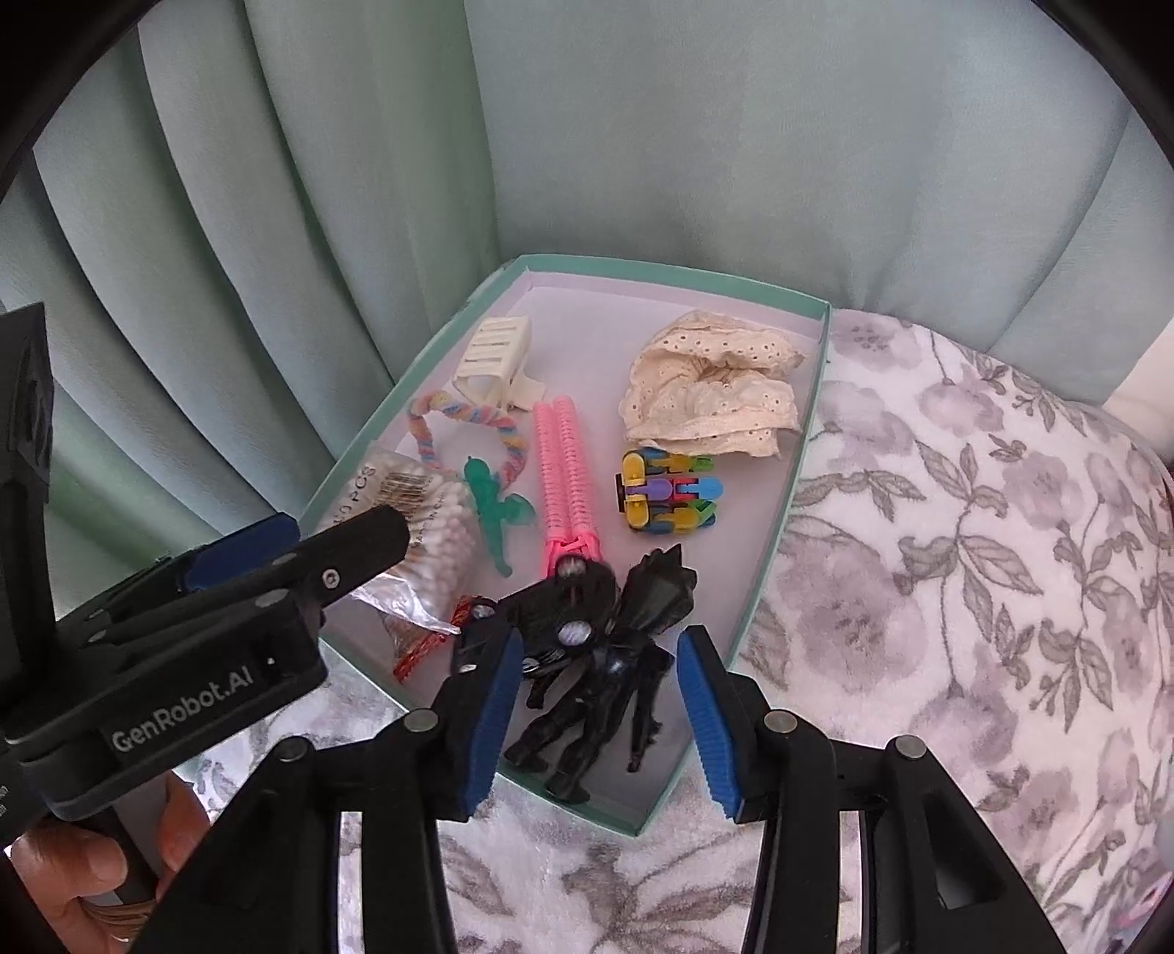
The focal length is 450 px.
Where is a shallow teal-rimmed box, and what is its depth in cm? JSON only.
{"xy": [670, 282], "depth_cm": 27.7}
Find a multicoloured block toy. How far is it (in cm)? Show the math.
Position in the image: (662, 494)
Opposite edges: (662, 534), (673, 454)
Apparent size = sqrt((673 - 662)^2 + (534 - 454)^2) = 81 px
Physical size ≈ 3.4 cm
Depth = focal length * physical size / apparent size = 450 * 3.4 / 81 = 18.9 cm
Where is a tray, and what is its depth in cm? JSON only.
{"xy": [593, 312], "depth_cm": 29.9}
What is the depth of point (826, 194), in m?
0.20
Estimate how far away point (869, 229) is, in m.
0.20
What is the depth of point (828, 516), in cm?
20.0
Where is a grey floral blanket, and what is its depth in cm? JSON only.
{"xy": [972, 577], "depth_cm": 16.6}
